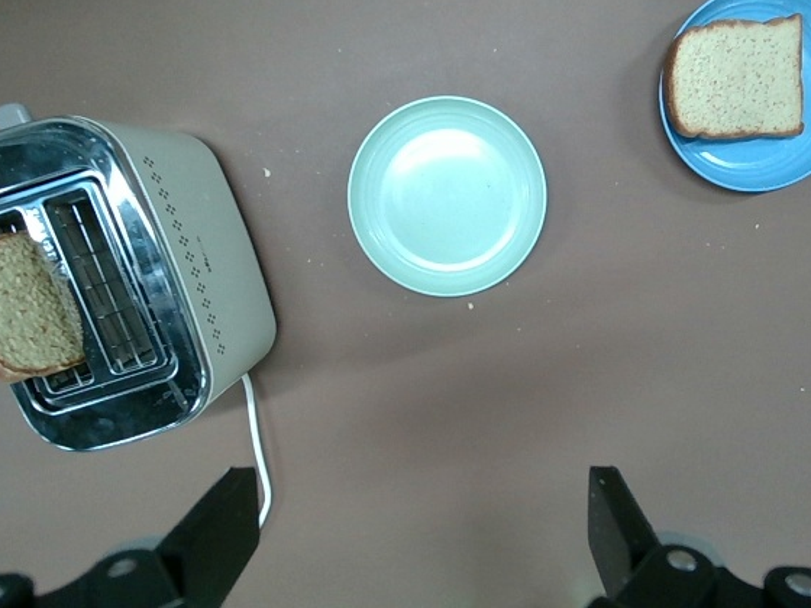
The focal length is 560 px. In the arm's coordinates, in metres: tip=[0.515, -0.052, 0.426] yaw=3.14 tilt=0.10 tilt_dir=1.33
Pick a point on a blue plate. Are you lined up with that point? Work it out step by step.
Blue plate: at (448, 181)
Where the gripper would land: (460, 251)
Gap right in the picture ~ -0.011 m
Gap up in the picture ~ 0.073 m
Picture right, in the arm's axes = (cos(yaw), sin(yaw)) = (cos(3.14), sin(3.14)) = (-1.000, 0.002)
Picture up, in the arm's axes = (-sin(yaw), cos(yaw)) = (-0.002, -1.000)
Move = gap right * picture right + gap up * picture up = -0.011 * (-1.000, 0.002) + 0.073 * (-0.002, -1.000) = (0.011, -0.073) m
Target = tip + move = (0.515, -0.052) + (0.011, -0.073) = (0.526, -0.125) m
Length of the move = sqrt(0.011**2 + (-0.073)**2) = 0.074 m
Lined up (within 0.02 m)? 0.074 >= 0.02, so no
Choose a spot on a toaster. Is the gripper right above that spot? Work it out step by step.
Toaster: at (129, 209)
Where the gripper would land: (460, 251)
Gap right in the picture ~ -0.235 m
Gap up in the picture ~ 0.064 m
Picture right, in the arm's axes = (cos(yaw), sin(yaw)) = (cos(3.14), sin(3.14)) = (-1.000, 0.002)
Picture up, in the arm's axes = (-sin(yaw), cos(yaw)) = (-0.002, -1.000)
Move = gap right * picture right + gap up * picture up = -0.235 * (-1.000, 0.002) + 0.064 * (-0.002, -1.000) = (0.235, -0.064) m
Target = tip + move = (0.515, -0.052) + (0.235, -0.064) = (0.750, -0.116) m
Length of the move = sqrt(0.235**2 + (-0.064)**2) = 0.244 m
Lined up (within 0.02 m)? 0.244 >= 0.02, so no
